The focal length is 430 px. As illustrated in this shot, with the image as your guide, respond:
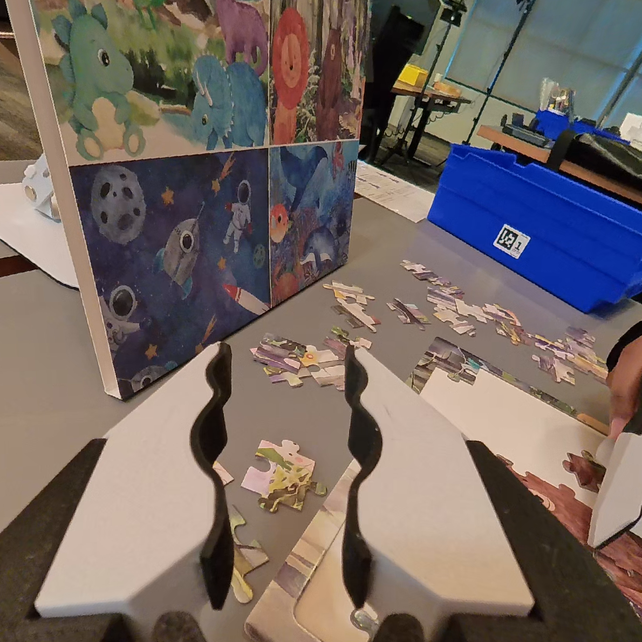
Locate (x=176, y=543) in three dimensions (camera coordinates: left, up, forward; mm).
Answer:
(24, -37, 65)

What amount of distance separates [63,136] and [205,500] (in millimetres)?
159

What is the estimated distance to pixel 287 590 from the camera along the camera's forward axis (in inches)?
6.37

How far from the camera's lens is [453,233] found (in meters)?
0.69

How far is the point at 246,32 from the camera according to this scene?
0.26 m

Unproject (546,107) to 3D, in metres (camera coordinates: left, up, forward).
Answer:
(-1.119, 1.031, 2.503)

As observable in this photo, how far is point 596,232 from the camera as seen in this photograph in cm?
55.4

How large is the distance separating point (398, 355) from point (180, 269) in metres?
0.18

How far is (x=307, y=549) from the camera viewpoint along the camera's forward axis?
0.591 ft

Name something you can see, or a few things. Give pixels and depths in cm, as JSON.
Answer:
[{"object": "picture board", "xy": [204, 156], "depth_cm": 24.6}, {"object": "blue bin", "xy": [551, 223], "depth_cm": 58.7}]

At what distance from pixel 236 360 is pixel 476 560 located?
0.23m

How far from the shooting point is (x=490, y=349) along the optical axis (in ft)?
1.34

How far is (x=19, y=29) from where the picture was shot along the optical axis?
16.0cm

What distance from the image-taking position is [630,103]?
5.64 meters
